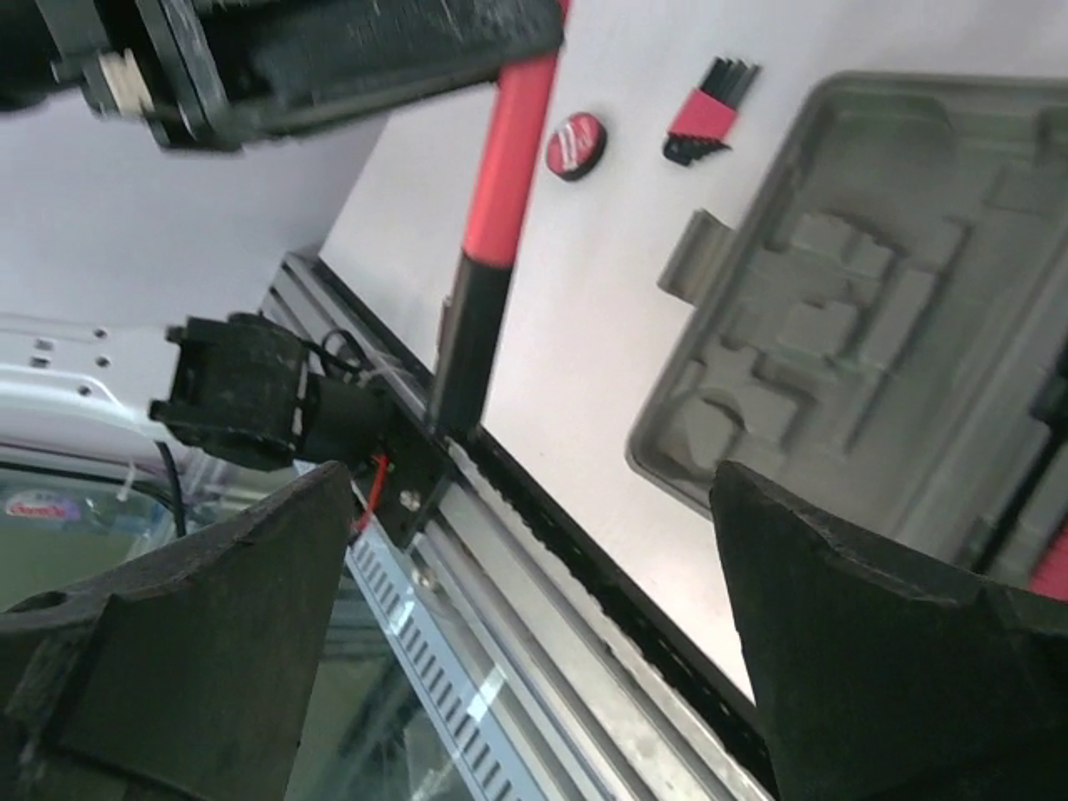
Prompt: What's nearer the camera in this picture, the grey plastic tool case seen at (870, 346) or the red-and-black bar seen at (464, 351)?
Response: The red-and-black bar is closer to the camera.

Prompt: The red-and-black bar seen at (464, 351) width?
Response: About 1.5 cm, judging by the image.

